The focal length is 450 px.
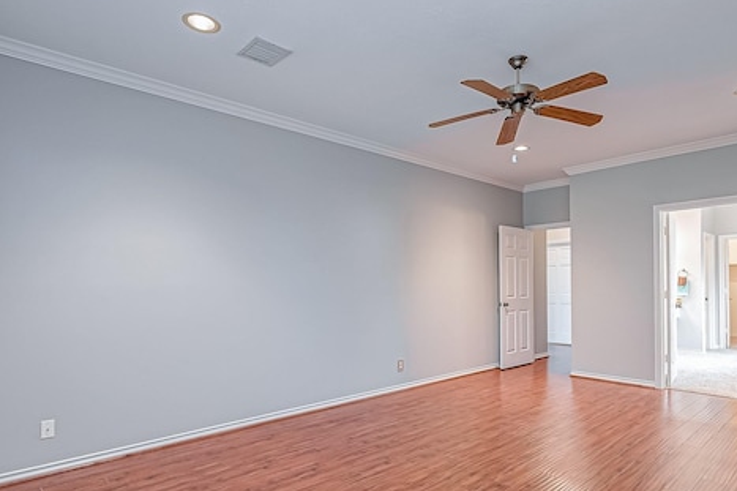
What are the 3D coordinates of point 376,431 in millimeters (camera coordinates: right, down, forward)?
(79, 1613, 3799)

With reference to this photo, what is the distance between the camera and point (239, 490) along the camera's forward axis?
281 cm

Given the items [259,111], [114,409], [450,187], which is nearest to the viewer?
[114,409]

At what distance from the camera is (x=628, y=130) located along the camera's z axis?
14.4 feet

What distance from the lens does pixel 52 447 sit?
321 centimetres

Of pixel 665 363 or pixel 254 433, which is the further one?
pixel 665 363

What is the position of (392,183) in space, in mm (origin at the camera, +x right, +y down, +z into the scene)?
(302, -703, 5343)

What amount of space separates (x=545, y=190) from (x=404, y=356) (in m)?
3.52

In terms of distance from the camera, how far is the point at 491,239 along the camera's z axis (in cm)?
645

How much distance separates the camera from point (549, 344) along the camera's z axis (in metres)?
8.64

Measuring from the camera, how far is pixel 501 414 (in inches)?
163

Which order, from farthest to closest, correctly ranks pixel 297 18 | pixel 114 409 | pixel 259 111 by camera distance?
pixel 259 111 → pixel 114 409 → pixel 297 18

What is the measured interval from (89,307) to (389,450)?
240 cm

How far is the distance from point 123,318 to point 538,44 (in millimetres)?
3496

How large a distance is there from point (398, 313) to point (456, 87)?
103 inches

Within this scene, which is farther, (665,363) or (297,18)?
(665,363)

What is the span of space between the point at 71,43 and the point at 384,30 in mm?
2040

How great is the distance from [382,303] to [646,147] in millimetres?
3482

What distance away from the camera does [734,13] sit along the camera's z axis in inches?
98.5

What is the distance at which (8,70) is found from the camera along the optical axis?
3.31m

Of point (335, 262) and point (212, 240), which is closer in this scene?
point (212, 240)

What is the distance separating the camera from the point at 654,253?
502 cm

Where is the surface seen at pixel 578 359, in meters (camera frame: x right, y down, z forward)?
(2.81, 1.52, 5.66)
